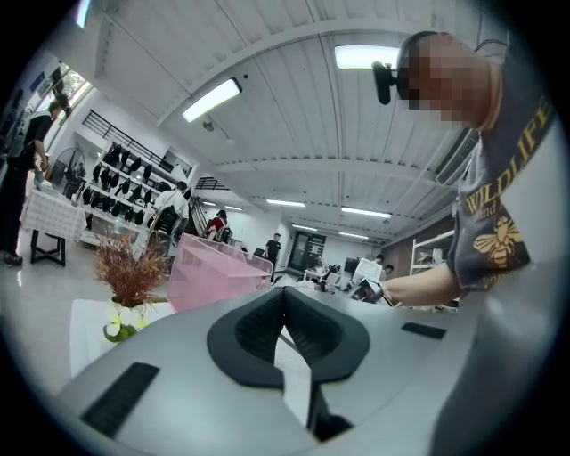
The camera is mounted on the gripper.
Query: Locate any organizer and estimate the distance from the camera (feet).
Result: (210, 272), 1.1 ft
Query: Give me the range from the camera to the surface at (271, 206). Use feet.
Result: It's about 16.7 ft away.
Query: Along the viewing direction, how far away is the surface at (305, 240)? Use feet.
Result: I'd estimate 18.1 ft.
